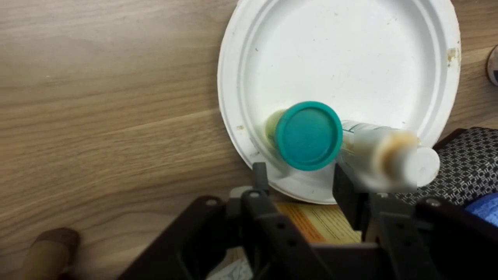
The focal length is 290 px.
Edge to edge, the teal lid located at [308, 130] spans 5.0 cm.
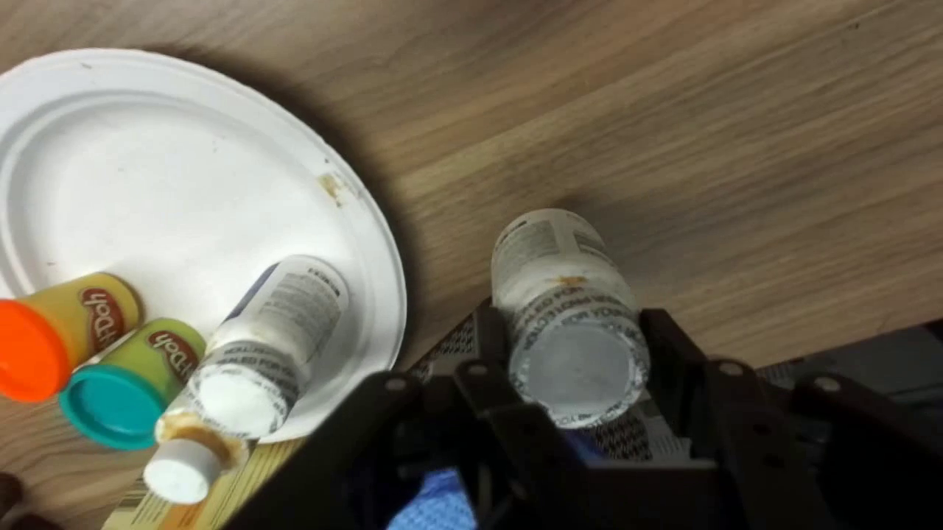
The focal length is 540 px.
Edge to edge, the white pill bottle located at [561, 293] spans 3.9 cm.
